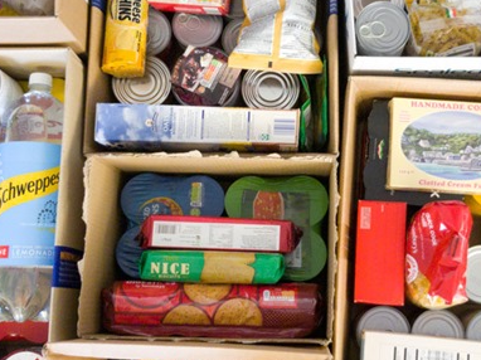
Can you tell how far the plastic water bottle near (24,207) is from the camera?
a) 58 cm
b) 96 cm
c) 159 cm
d) 35 cm
b
